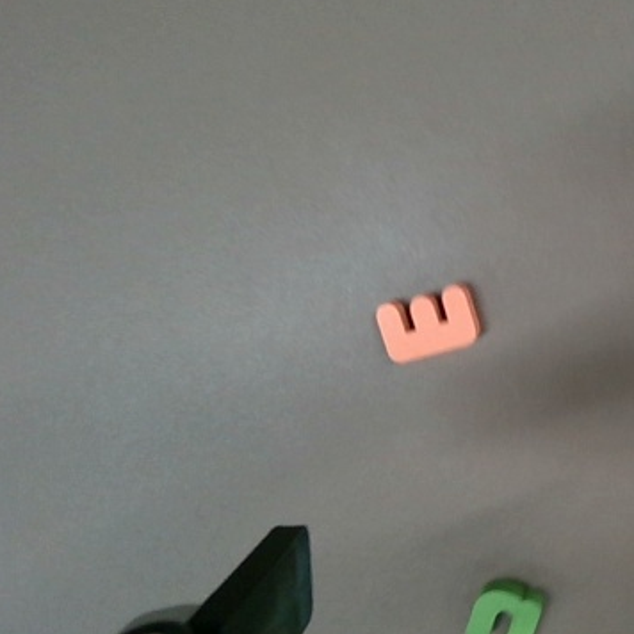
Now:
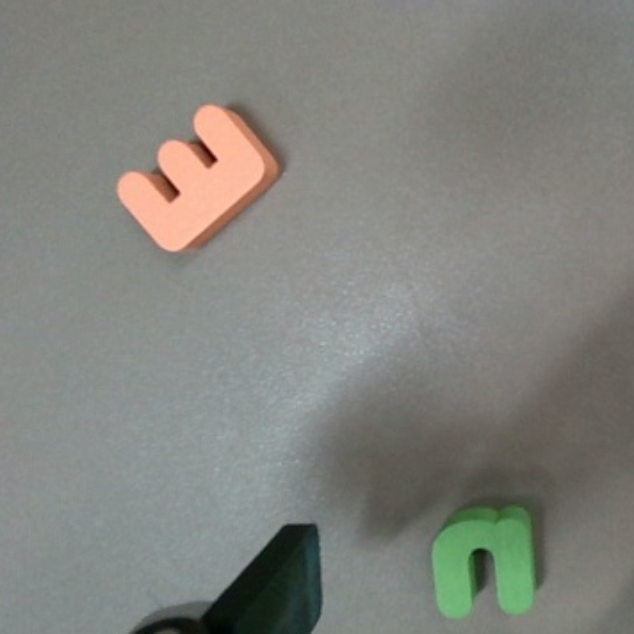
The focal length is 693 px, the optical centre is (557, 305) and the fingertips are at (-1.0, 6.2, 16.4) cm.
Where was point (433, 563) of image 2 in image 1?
[472, 610]
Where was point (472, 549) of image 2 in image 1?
[500, 610]
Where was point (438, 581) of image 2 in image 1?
[471, 622]
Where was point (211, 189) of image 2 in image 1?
[435, 335]
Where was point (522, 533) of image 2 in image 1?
[536, 611]
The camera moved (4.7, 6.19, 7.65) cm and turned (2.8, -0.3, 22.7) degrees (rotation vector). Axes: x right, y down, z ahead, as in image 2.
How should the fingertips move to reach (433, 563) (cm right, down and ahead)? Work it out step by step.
Same point in image 1: (472, 610)
Lens distortion: small
With the camera's turn undone = (472, 610) rotated by (-2.8, 0.3, -22.7) degrees = (608, 659)
Parallax in x = 608 - 433 = 175 px
Pixels from centre = 608 - 557 = 51 px
Depth = (focal length * move right - pixels from centre * move ahead) / parallax = (693 * 4.7 - 51 * 7.65) / 175 = (3257.1 - 390.15) / 175 = 2866.95 / 175 = 16.4 cm
Right of the camera = (x - centre x) * depth / focal length = (433 - 557) * 16.4 / 693 = -2.9 cm
Down from the camera = (y - centre y) * depth / focal length = (563 - 305) * 16.4 / 693 = 6.1 cm
Offset = (right, down, depth) - fingertips = (-2.9, 6.1, 16.4) - (-1.0, 6.2, 16.4) = (-1.9, -0.1, 0.0) cm
Is that point where the fingertips would close? yes
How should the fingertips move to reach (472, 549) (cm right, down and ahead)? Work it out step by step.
Same point in image 1: (500, 610)
Lens distortion: small
With the camera's turn undone = (500, 610) rotated by (-2.8, 0.3, -22.7) degrees = (634, 648)
Parallax in x = 634 - 472 = 162 px
Pixels from centre = 634 - 557 = 77 px
Depth = (focal length * move right - pixels from centre * move ahead) / parallax = (693 * 4.7 - 77 * 7.65) / 162 = (3257.1 - 589.05) / 162 = 2668.05 / 162 = 16.5 cm
Right of the camera = (x - centre x) * depth / focal length = (472 - 557) * 16.5 / 693 = -2.0 cm
Down from the camera = (y - centre y) * depth / focal length = (549 - 305) * 16.5 / 693 = 5.8 cm
Offset = (right, down, depth) - fingertips = (-2.0, 5.8, 16.5) - (-1.0, 6.2, 16.4) = (-1.0, -0.4, 0.1) cm
Is that point where the fingertips would close? yes
